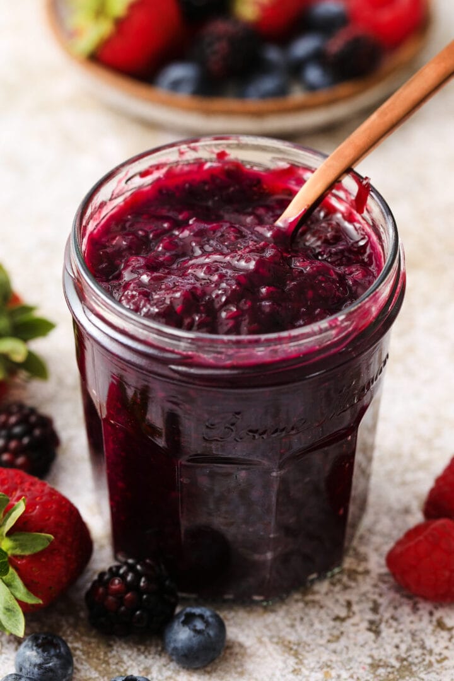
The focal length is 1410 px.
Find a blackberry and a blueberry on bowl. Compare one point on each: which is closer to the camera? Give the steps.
Blackberry: pixel (131, 598), depth ≈ 30.3 cm
Blueberry on bowl: pixel (183, 79), depth ≈ 45.3 cm
Depths: 30.3 < 45.3
Closer to the camera: blackberry
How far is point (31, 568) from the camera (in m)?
0.301
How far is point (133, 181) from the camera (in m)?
0.319
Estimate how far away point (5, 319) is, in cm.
34.9
